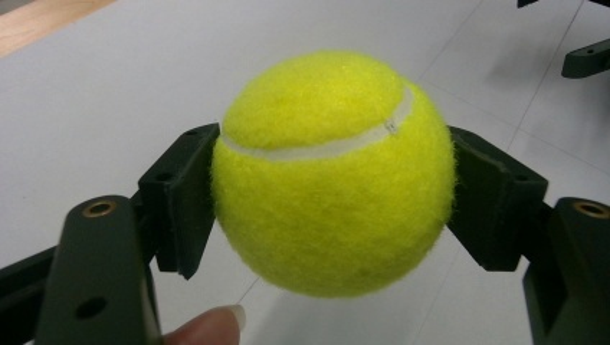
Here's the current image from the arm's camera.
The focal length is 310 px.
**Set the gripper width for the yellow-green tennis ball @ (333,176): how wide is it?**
65 mm

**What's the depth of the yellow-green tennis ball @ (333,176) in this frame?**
70 mm

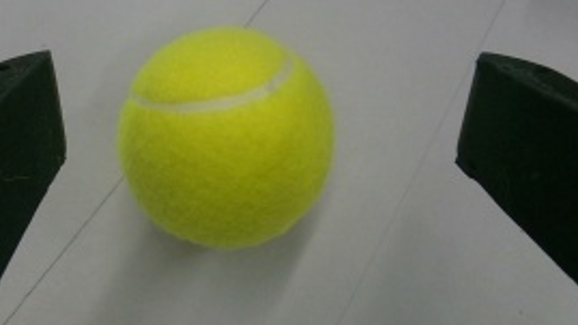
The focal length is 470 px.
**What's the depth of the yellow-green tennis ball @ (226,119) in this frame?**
117 mm

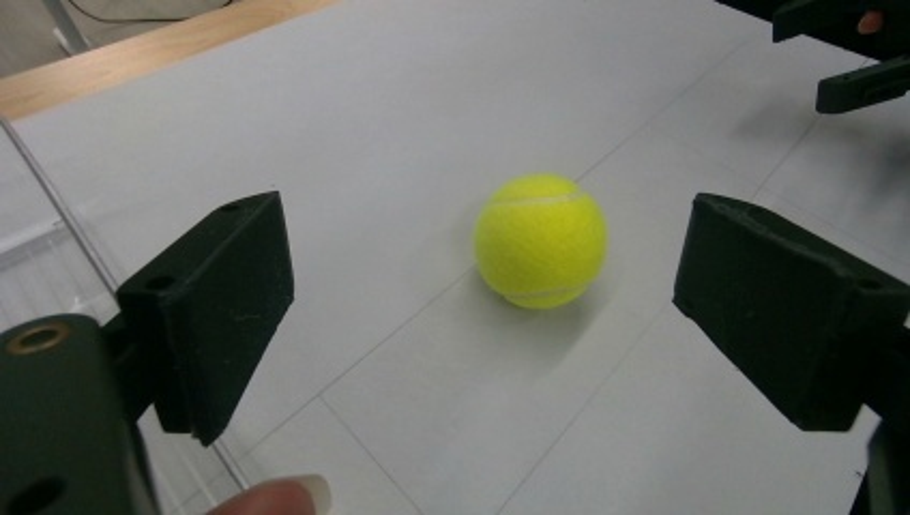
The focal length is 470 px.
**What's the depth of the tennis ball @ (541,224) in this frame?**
209 mm

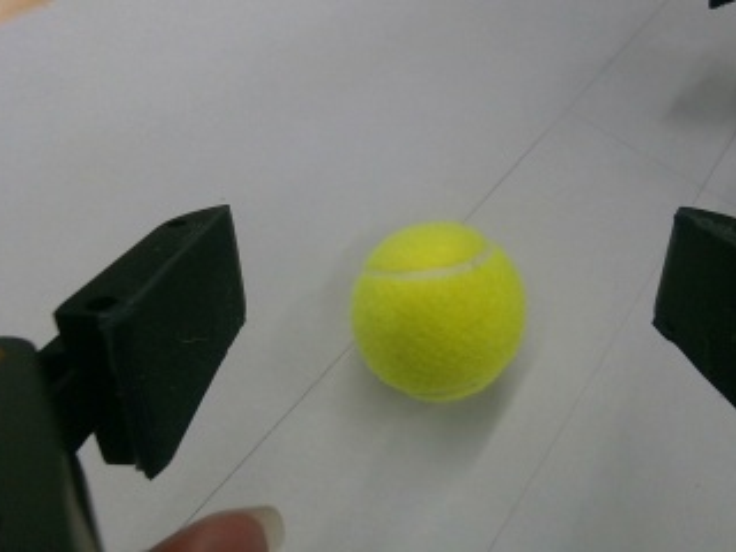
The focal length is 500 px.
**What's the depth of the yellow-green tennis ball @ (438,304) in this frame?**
163 mm

